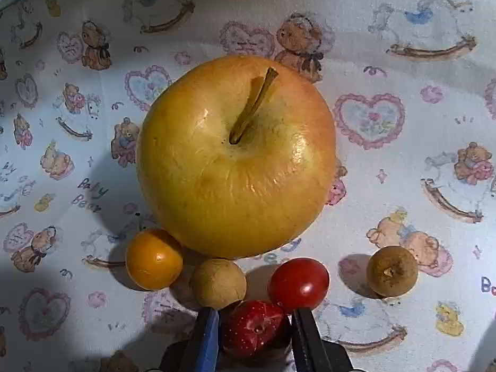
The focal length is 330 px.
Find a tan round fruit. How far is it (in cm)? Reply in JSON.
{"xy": [218, 284], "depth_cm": 12.9}
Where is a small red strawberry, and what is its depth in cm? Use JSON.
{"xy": [255, 329], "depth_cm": 11.5}
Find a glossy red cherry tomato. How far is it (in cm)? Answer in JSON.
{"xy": [299, 284], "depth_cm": 12.9}
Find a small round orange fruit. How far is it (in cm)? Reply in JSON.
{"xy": [153, 260], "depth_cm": 13.5}
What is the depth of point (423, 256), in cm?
15.4
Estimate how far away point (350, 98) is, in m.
0.145
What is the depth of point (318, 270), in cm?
13.3
